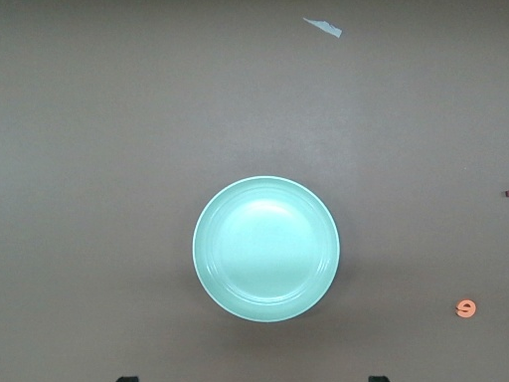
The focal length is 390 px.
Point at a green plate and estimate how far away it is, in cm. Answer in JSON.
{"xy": [266, 247], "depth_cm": 53.4}
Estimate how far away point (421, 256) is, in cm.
53.6
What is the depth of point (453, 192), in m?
0.526
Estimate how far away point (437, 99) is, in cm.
51.3
